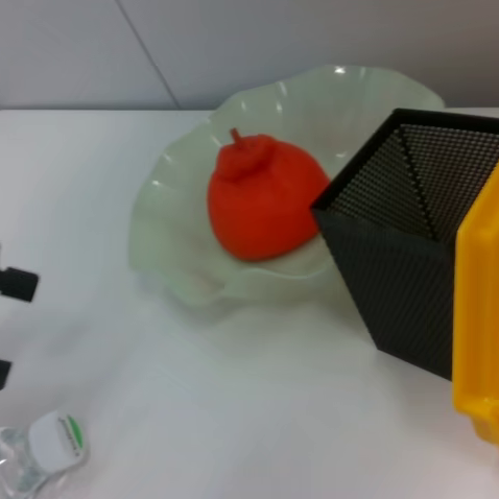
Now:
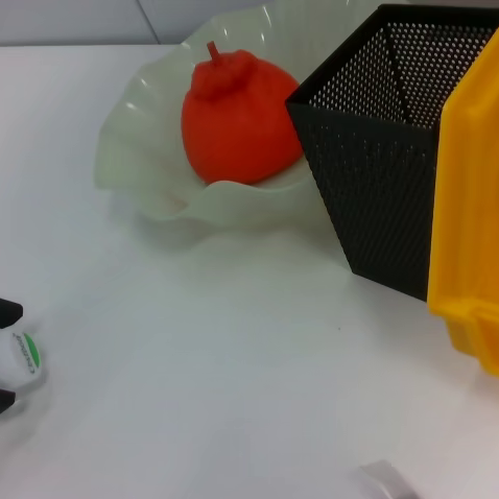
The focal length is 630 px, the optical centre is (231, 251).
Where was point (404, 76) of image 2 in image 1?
[421, 174]
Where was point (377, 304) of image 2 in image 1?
[402, 382]
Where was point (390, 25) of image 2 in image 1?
[404, 126]
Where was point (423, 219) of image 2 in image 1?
[443, 314]
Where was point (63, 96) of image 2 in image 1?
[89, 163]
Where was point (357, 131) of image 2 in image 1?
[378, 238]
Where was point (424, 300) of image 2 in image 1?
[447, 384]
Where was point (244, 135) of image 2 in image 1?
[268, 214]
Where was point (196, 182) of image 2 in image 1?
[222, 254]
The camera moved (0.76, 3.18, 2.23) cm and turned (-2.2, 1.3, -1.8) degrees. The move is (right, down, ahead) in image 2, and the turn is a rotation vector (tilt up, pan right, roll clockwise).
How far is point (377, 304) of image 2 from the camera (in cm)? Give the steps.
Match in image 1: (402, 382)
Lens distortion: small
Without the rotation = (402, 382) rotated by (2.2, -1.3, 1.8) degrees = (382, 361)
Parallax in y = 361 - 304 = 57 px
Pixels from centre = 361 - 251 = 110 px
Depth = (focal length * move down - pixels from centre * move ahead) / parallax = (630 * 3.18 - 110 * 2.23) / 57 = (2003.4 - 245.3) / 57 = 1758.1 / 57 = 30.8 cm
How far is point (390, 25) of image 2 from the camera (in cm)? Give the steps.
Match in image 1: (404, 126)
Lens distortion: small
Without the rotation = (404, 126) rotated by (2.2, -1.3, 1.8) degrees = (394, 107)
Parallax in y = 107 - 25 = 82 px
Pixels from centre = 107 - 251 = -144 px
Depth = (focal length * move down - pixels from centre * move ahead) / parallax = (630 * 3.18 - (-144) * 2.23) / 82 = (2003.4 - (-321.12)) / 82 = 2324.52 / 82 = 28.3 cm
